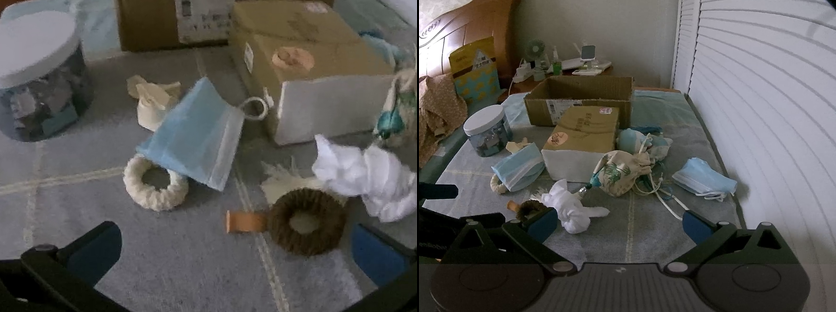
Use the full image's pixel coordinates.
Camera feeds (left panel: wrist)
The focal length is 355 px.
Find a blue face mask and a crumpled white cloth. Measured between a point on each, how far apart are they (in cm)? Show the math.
Blue face mask: pixel (196, 136), depth: about 22.2 cm
Crumpled white cloth: pixel (372, 176), depth: about 19.4 cm
Offset in the image plane: about 10.6 cm
Depth offset = 22.2 - 19.4 = 2.8 cm
Distance = sqrt(offset in the image plane^2 + depth offset^2) = sqrt(10.6^2 + 2.8^2) = 11.0 cm
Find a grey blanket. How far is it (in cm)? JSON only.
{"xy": [4, 184], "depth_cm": 22.5}
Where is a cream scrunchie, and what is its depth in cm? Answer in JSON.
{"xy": [156, 181], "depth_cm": 23.4}
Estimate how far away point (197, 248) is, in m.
0.20
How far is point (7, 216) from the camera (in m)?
0.21
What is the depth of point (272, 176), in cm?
24.1
